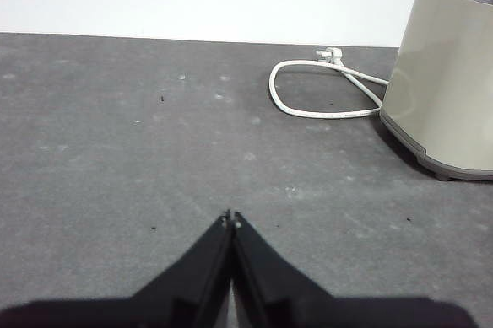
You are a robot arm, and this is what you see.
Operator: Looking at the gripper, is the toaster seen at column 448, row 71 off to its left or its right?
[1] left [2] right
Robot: [2] right
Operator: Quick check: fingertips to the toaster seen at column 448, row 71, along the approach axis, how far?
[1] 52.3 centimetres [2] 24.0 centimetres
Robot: [2] 24.0 centimetres
